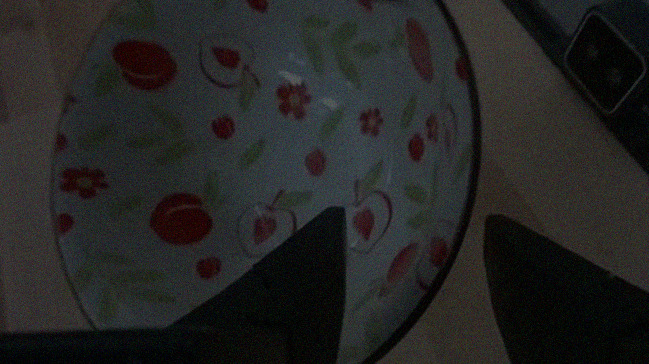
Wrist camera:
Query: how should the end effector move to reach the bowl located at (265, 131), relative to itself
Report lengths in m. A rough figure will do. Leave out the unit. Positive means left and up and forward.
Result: 0.04, 0.01, 0.05
